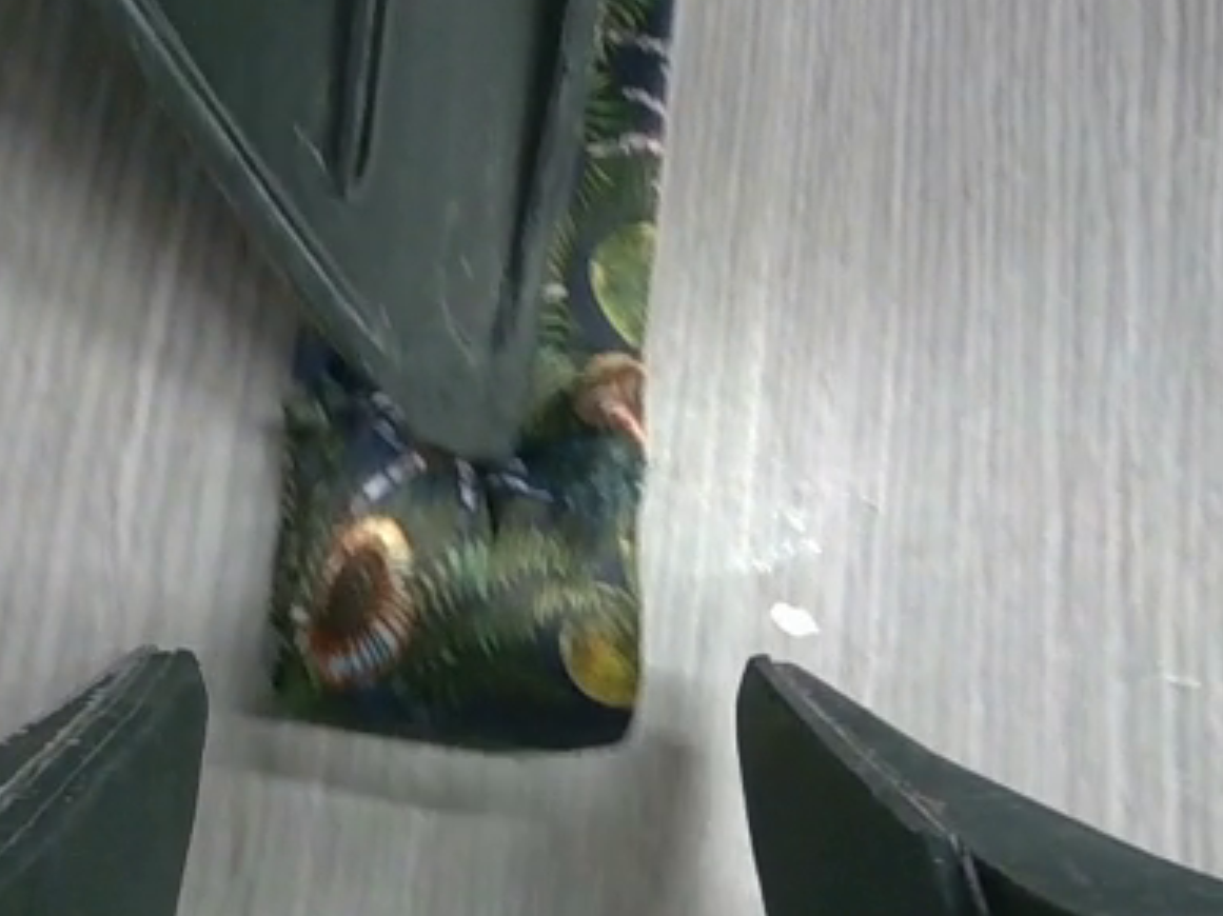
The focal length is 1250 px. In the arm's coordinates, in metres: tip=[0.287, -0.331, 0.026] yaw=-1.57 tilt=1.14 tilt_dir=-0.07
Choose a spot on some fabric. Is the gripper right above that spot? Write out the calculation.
Fabric: at (456, 608)
Where the gripper would land: (469, 690)
Error right in the picture ≈ -0.001 m
Error up in the picture ≈ 0.010 m
Picture right, in the arm's axes = (cos(yaw), sin(yaw)) = (cos(-1.57), sin(-1.57)) = (0.001, -1.000)
Picture up, in the arm's axes = (-sin(yaw), cos(yaw)) = (1.000, 0.001)
Move = error right × picture right + error up × picture up = -0.001 × (0.001, -1.000) + 0.010 × (1.000, 0.001) = (0.010, 0.001) m
Target = tip + move = (0.287, -0.331) + (0.010, 0.001) = (0.297, -0.330) m
Length of the move = √(0.010² + 0.001²) = 0.010 m
Lined up (within 0.02 m)? 0.010 < 0.02, so yes
